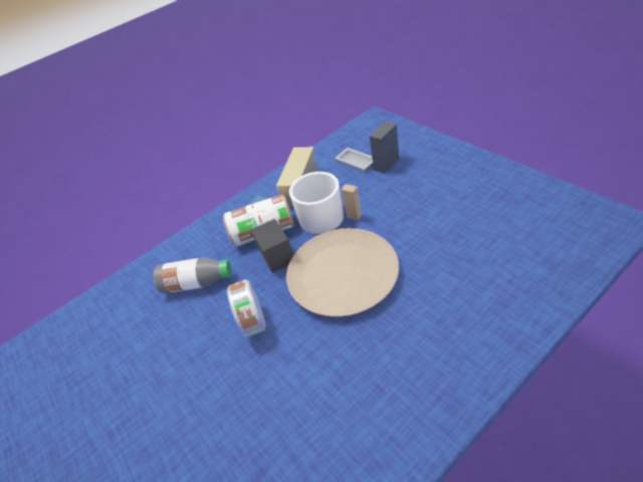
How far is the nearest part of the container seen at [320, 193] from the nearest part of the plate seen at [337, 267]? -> 19 millimeters.
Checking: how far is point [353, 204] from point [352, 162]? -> 183 millimeters.
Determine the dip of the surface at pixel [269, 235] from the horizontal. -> 0 deg.
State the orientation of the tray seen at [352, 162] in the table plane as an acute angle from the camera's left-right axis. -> 42 deg.
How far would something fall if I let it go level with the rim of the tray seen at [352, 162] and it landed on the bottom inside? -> 8 millimeters.
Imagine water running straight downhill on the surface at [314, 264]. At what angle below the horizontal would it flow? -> 1 deg.
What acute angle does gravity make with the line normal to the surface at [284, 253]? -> 90 deg.
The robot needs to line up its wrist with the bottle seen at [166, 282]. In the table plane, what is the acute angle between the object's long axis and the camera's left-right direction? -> 3 deg.
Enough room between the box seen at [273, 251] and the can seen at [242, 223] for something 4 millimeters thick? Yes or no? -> Yes.
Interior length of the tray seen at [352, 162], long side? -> 72 millimeters.
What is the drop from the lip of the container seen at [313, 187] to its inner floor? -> 75 millimeters.
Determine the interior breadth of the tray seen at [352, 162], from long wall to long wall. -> 33 millimeters.
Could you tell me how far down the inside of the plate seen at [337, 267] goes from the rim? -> 14 millimeters.
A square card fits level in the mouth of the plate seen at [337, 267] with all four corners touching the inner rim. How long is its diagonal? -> 186 millimeters.
